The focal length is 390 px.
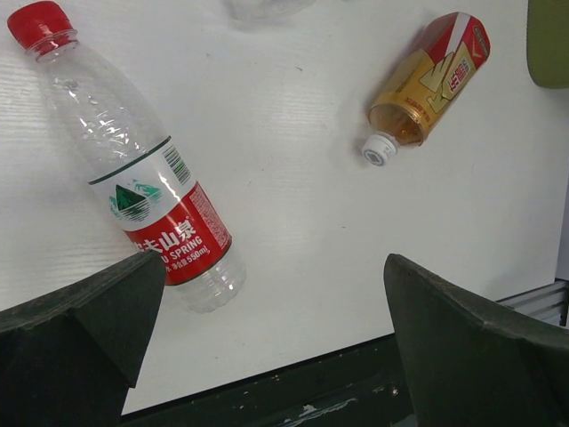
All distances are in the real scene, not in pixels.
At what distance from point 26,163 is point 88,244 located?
2.76 inches

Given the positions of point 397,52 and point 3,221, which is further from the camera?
point 397,52

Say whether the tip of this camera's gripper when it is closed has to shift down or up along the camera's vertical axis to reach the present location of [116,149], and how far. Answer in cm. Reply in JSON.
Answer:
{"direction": "up", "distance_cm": 5.8}

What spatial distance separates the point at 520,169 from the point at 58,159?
62.9cm

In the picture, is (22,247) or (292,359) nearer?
(22,247)

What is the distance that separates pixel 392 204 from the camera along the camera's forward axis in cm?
46.0

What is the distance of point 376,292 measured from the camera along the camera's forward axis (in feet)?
1.526

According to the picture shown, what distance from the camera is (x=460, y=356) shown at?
0.271 ft

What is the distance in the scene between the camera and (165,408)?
341 millimetres

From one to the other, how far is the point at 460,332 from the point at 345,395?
0.425 metres

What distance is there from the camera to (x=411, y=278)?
0.383 ft

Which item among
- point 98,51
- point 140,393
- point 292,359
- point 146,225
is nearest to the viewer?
point 146,225

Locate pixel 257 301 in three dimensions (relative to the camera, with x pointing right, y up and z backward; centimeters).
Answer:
(-2.7, -8.6, -37.7)

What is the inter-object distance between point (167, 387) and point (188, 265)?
0.465ft

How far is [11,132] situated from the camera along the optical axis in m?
0.256

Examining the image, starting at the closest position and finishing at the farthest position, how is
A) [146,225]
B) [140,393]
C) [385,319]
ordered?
1. [146,225]
2. [140,393]
3. [385,319]

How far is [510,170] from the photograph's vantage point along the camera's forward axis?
0.590 metres

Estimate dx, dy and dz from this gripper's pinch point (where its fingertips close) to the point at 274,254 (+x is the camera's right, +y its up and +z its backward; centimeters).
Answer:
(-0.5, -2.3, -23.1)

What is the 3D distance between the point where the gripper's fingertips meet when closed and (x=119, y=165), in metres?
0.142

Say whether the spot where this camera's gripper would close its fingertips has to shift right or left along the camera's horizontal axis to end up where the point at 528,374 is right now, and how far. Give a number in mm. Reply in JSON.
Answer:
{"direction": "right", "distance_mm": 43}

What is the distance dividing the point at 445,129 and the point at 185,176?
36.6cm

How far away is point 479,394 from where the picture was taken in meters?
0.075

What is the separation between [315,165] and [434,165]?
0.621 ft

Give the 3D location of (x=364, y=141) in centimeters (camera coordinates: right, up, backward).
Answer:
(8.7, 7.8, -42.3)

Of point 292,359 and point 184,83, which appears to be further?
point 292,359

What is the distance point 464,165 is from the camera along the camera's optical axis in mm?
526

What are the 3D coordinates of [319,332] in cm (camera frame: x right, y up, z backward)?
(3.9, -13.2, -42.6)
